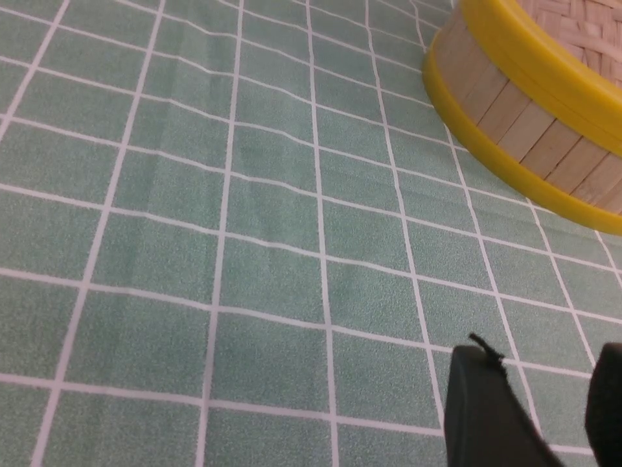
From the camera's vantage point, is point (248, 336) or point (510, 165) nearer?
point (248, 336)

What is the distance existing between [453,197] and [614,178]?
3.72 inches

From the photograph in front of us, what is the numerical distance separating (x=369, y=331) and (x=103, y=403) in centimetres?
11.0

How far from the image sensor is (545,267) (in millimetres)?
325

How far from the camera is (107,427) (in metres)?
0.183

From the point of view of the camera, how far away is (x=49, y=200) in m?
0.232

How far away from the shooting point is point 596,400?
0.109 m

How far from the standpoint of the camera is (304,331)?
0.235 metres

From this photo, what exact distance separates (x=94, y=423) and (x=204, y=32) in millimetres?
246

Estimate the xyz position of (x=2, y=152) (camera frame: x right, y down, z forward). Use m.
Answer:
(-0.124, -0.032, 0.238)

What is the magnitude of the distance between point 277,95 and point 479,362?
0.258 meters

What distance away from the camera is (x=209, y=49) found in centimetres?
34.2

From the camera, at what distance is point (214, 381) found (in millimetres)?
207

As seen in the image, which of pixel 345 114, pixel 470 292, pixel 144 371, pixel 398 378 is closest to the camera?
pixel 144 371

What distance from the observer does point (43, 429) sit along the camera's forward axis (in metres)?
0.176

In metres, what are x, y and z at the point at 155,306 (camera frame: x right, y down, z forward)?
(-0.058, 0.027, 0.217)

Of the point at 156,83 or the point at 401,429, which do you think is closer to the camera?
the point at 401,429

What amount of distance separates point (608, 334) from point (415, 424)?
5.63 inches

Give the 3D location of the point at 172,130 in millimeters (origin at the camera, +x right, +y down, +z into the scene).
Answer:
(-67, -50, 285)

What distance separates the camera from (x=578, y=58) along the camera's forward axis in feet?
1.111

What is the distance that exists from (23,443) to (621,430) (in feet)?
0.517

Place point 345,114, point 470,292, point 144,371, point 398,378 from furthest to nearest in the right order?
point 345,114 → point 470,292 → point 398,378 → point 144,371

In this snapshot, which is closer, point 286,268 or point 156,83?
point 286,268
